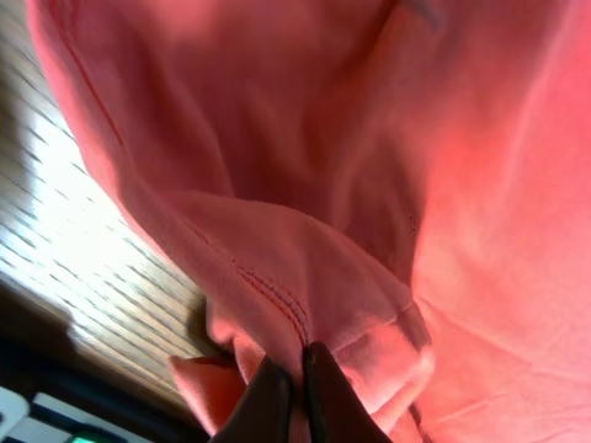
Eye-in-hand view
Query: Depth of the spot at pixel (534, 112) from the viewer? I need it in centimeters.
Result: The spot at pixel (534, 112) sits about 17 centimeters away.
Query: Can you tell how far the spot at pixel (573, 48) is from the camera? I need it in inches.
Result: The depth is 6 inches.
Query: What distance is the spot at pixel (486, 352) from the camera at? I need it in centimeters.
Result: The camera is 21 centimeters from the spot at pixel (486, 352).
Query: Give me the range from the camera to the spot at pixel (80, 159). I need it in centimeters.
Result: Roughly 14 centimeters.
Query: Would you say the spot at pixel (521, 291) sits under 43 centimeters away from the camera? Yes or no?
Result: yes
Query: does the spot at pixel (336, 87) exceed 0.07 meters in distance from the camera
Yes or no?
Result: yes
